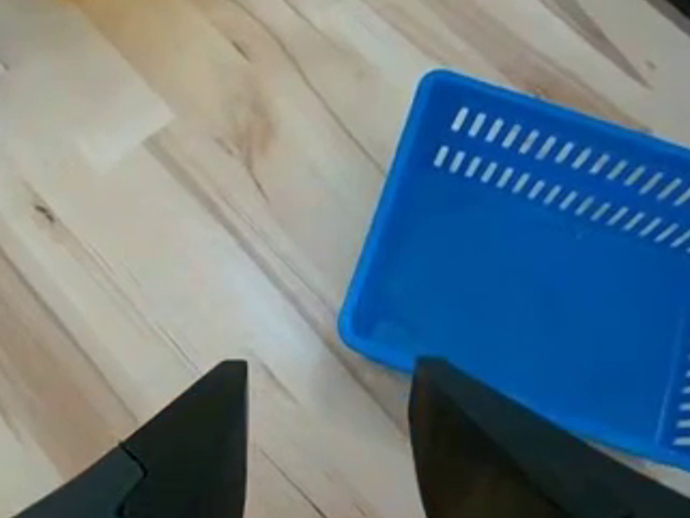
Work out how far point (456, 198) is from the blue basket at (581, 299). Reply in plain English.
The segment joining point (456, 198) and the blue basket at (581, 299) has a length of 66 mm.
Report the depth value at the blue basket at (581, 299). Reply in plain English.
Seen from the camera, the blue basket at (581, 299) lies at a depth of 303 mm.
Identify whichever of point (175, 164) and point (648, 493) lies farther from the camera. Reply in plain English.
Of point (175, 164) and point (648, 493), the more remote from the camera is point (175, 164).
